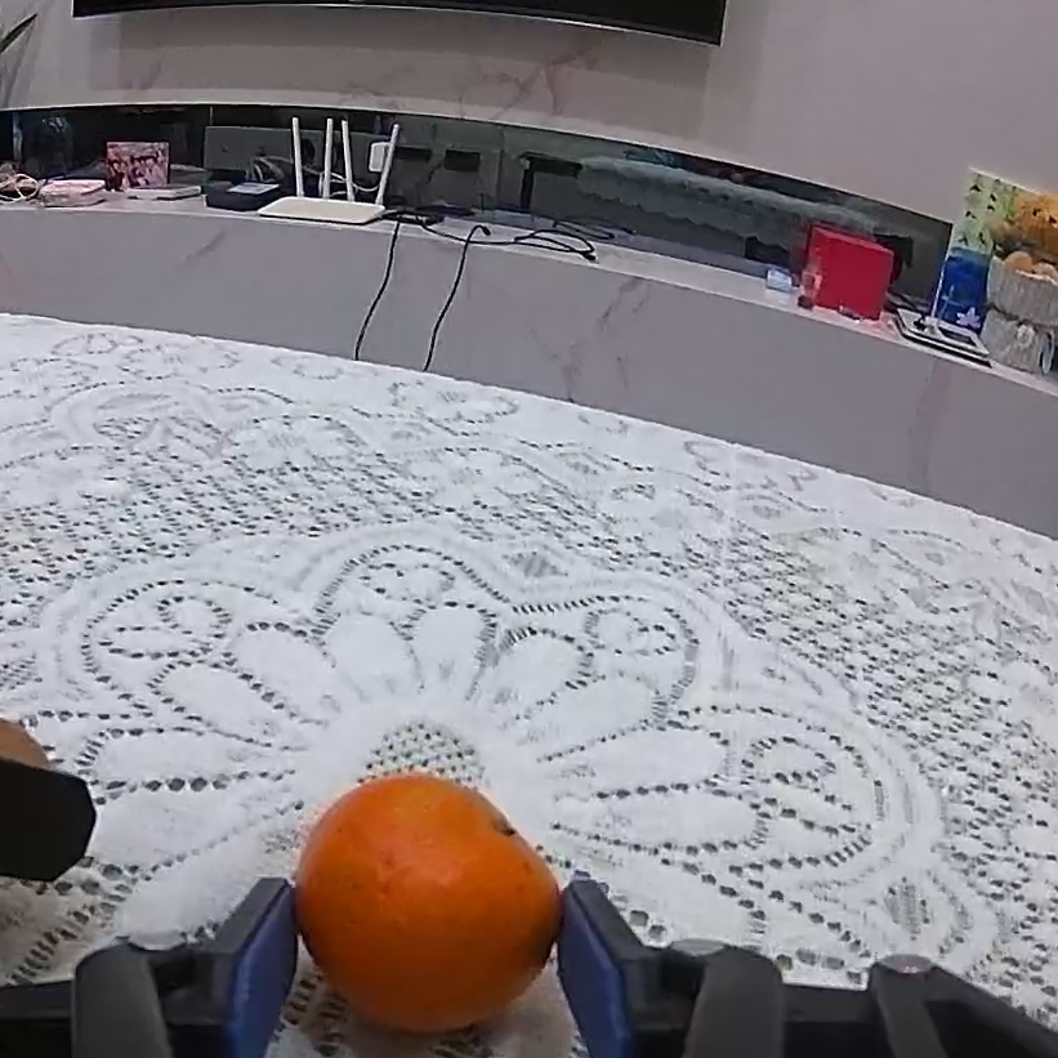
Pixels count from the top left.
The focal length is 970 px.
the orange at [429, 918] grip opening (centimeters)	4.1
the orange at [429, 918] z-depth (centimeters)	13.3
